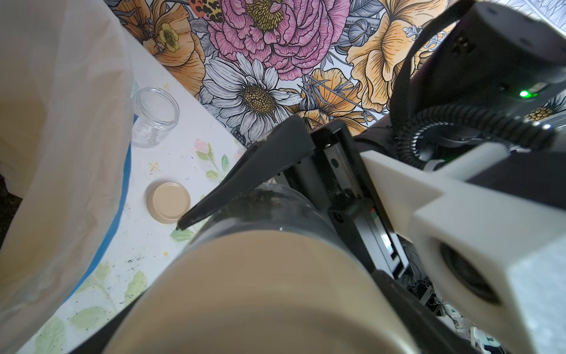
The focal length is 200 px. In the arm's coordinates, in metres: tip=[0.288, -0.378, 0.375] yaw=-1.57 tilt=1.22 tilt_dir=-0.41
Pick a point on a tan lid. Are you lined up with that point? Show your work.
Tan lid: pixel (169, 198)
Where the gripper would land if lowered straight down: (97, 299)
Gap right in the image ≈ 0.054 m
Gap up in the image ≈ 0.173 m
Image right, in the arm's axes = (cos(yaw), sin(yaw)) = (cos(-1.57), sin(-1.57)) = (0.001, -1.000)
Image up, in the arm's axes = (-sin(yaw), cos(yaw)) = (1.000, 0.001)
Move = gap right · image right + gap up · image up = 0.054 · (0.001, -1.000) + 0.173 · (1.000, 0.001) = (0.173, -0.054) m
Target = tip + move = (0.288, -0.378) + (0.173, -0.054) = (0.461, -0.432) m
Length of the move = √(0.173² + (-0.054)²) = 0.181 m
Lined up (within 0.02 m)? 0.181 ≥ 0.02, so no
